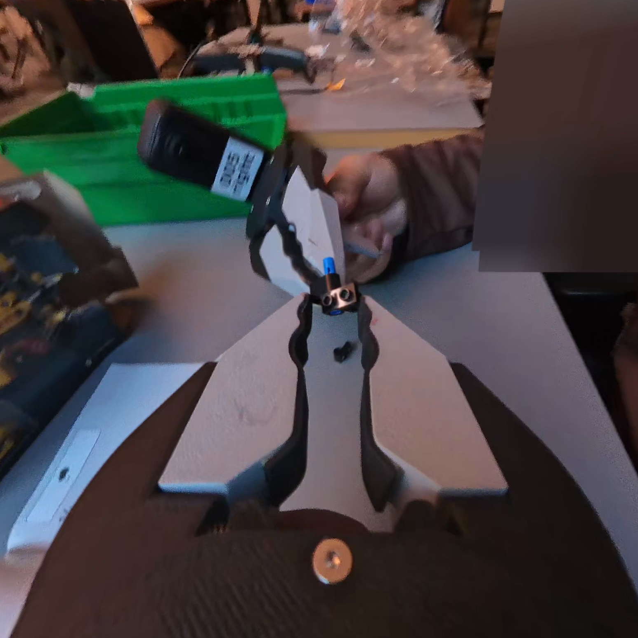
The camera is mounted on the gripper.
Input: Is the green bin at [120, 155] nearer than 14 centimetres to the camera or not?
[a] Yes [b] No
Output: [b]
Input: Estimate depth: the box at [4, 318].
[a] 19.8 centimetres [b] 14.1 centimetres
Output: [a]
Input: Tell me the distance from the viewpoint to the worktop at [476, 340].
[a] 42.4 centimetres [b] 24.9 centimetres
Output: [b]
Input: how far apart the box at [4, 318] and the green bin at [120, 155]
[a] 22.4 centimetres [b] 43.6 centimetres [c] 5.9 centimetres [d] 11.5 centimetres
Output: [a]
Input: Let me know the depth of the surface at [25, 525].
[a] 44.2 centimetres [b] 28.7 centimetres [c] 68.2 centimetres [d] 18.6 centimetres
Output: [d]
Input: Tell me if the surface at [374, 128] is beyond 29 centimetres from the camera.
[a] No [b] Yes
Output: [b]
